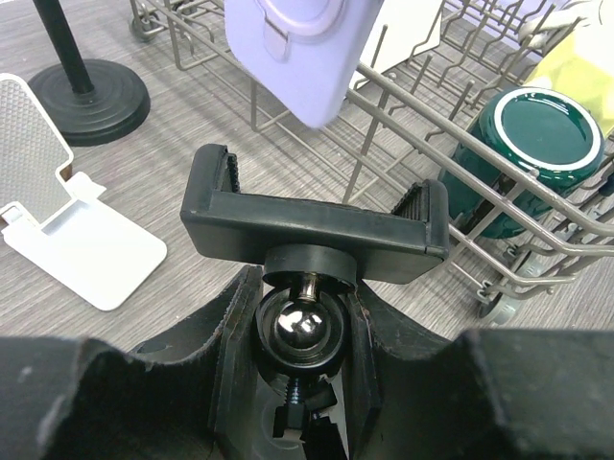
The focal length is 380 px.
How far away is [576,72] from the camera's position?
0.269 m

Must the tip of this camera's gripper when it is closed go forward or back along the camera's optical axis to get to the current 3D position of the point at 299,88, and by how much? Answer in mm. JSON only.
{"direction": "forward", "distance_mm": 31}

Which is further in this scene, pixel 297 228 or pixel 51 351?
pixel 297 228

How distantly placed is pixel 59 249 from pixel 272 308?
9.67 inches

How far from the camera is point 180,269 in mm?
292

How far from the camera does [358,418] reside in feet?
0.306

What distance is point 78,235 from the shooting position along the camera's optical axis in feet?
0.935

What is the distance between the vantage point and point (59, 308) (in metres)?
0.263

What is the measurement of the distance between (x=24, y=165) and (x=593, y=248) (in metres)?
0.332

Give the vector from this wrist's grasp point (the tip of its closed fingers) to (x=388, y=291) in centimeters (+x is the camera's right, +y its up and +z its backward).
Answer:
(6.9, -3.1, -15.8)

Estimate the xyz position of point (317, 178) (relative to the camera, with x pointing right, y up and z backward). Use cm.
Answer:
(0.9, 5.1, -36.0)

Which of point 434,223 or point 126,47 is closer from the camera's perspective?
point 434,223

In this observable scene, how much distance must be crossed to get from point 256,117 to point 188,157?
75 millimetres

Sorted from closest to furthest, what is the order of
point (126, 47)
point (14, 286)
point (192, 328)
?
point (192, 328)
point (14, 286)
point (126, 47)

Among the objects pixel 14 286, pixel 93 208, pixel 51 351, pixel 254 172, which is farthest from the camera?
pixel 254 172

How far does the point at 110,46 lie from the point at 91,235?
25.8cm

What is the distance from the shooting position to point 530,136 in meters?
0.244

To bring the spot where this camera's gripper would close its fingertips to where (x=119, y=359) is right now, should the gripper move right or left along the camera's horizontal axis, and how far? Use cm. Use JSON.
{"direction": "left", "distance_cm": 1.7}

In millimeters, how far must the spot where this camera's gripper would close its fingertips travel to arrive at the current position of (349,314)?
43

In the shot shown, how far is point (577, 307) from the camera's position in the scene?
32.6 centimetres

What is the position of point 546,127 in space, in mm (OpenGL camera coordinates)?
(159, 70, -249)

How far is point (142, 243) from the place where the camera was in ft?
0.956

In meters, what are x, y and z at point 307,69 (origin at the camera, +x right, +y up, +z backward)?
(0.000, 0.073, -0.168)

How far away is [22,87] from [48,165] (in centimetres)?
5.0

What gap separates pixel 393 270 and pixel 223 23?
453 mm

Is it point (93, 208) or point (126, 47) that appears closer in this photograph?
point (93, 208)

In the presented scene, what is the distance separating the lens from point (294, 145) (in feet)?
1.249
